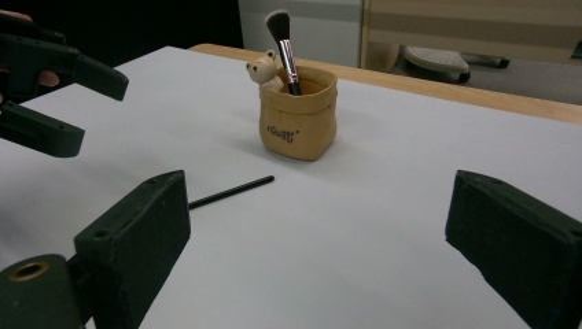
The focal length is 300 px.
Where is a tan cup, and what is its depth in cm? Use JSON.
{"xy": [298, 126], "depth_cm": 28.7}
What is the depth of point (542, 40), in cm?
113.6
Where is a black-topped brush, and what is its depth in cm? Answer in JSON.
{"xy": [277, 19], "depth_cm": 30.4}
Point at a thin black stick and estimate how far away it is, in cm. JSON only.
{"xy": [217, 196], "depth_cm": 28.1}
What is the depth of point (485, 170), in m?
0.285
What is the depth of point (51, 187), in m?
0.317
